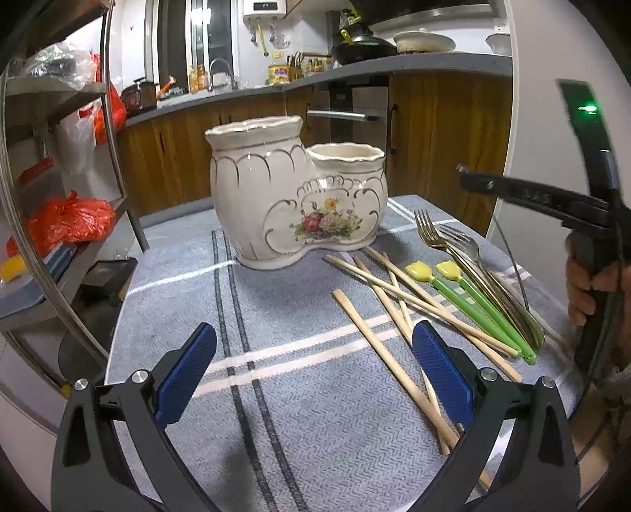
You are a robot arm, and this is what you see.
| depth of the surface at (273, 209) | 0.18 metres |
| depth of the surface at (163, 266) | 0.24 metres |
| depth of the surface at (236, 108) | 1.26 metres |
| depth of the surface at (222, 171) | 0.17 metres |
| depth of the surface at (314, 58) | 1.36 metres |
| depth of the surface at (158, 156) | 1.22 metres |
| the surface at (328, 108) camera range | 0.89 metres |
